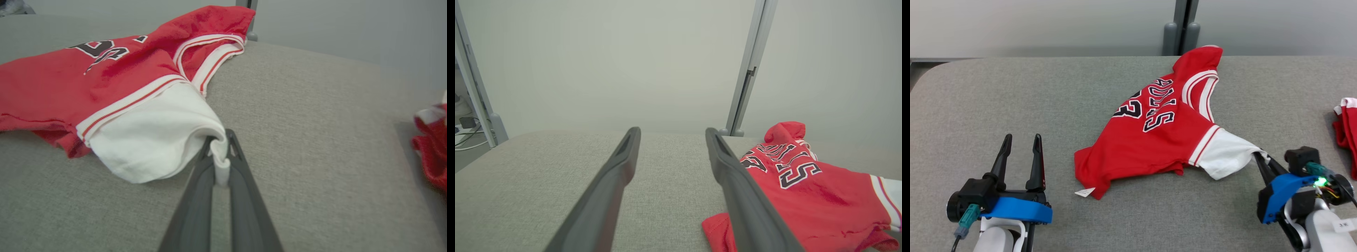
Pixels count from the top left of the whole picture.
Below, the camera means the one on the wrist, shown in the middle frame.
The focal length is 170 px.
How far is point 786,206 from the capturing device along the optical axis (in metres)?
0.218

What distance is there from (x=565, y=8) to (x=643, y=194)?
62.1 cm

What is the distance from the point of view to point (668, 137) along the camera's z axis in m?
0.400

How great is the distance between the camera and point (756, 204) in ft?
0.196

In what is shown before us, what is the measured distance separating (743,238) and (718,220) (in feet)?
0.534

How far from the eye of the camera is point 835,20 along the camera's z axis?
0.548 meters

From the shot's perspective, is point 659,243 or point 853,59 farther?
point 853,59

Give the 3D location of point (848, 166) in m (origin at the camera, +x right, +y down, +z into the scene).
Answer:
(0.361, 0.094, 0.343)

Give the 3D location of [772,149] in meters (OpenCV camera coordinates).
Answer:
(0.194, 0.057, 0.348)

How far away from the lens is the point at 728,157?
0.079m

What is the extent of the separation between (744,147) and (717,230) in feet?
0.753

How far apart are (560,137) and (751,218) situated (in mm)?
426

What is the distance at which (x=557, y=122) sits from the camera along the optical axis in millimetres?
698

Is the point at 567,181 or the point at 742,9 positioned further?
the point at 742,9

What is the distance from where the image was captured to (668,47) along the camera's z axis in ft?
1.908

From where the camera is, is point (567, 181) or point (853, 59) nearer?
point (567, 181)

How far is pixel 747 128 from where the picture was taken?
73.4cm
